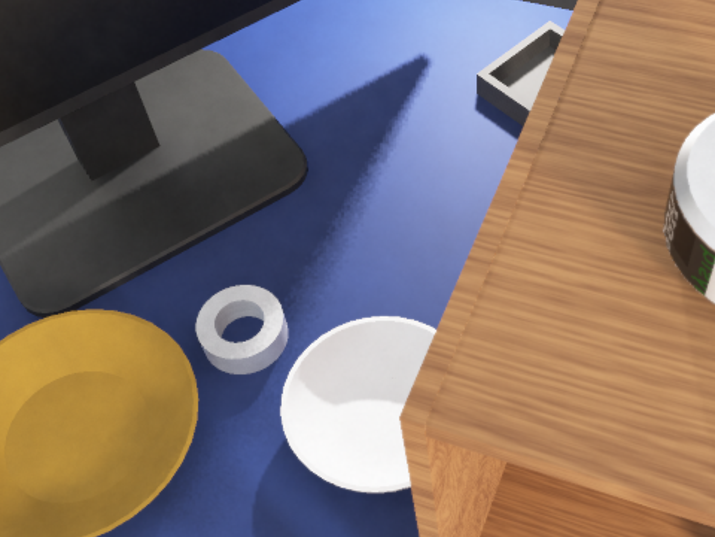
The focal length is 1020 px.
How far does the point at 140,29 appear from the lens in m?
0.67

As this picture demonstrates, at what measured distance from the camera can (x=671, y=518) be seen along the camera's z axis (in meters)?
0.55

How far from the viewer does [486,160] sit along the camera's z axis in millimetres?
728

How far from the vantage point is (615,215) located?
1.289 feet

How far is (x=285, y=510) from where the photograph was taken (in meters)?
0.59

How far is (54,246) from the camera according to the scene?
2.338ft

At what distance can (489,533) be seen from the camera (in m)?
0.56

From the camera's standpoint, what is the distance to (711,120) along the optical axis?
0.37 m

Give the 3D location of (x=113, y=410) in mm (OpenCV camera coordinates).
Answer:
(-151, 88, 638)

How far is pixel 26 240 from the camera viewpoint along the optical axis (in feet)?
2.36
